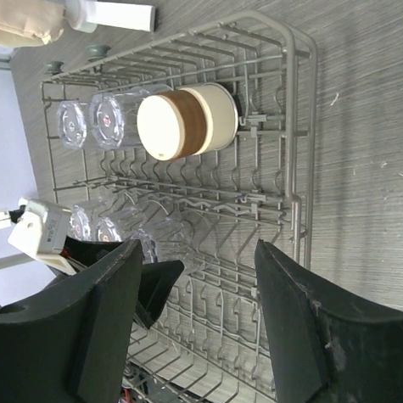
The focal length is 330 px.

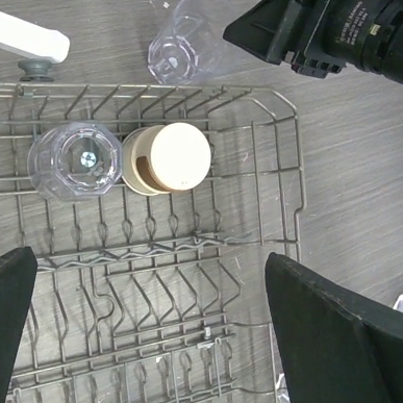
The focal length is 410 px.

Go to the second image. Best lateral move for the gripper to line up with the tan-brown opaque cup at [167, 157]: right.
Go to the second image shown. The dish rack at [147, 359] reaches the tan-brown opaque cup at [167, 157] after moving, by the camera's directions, 2.1 cm to the right, 22.4 cm up and 9.1 cm back.
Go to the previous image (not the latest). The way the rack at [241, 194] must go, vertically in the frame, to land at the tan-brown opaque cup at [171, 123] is up.
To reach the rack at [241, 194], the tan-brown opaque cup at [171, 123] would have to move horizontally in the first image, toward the right.
